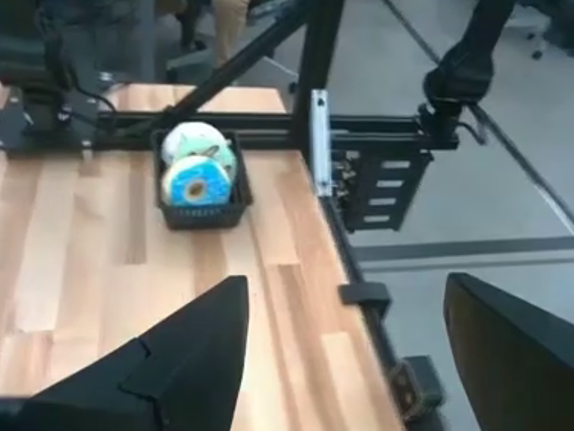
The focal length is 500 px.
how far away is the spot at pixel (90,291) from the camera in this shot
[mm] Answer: The distance from the camera to the spot at pixel (90,291) is 540 millimetres.
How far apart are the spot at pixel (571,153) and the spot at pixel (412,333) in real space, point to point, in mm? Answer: Measured point to point, the spot at pixel (571,153) and the spot at pixel (412,333) are 1707 millimetres apart.
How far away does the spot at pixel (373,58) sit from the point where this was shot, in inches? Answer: The camera is separated from the spot at pixel (373,58) by 125.1 inches.
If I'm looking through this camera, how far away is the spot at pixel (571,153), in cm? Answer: Relative to the camera, the spot at pixel (571,153) sits at a depth of 264.2 centimetres.
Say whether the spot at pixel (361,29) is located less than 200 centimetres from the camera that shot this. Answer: No.
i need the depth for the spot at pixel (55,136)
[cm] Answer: Relative to the camera, the spot at pixel (55,136) sits at a depth of 68.7 centimetres.
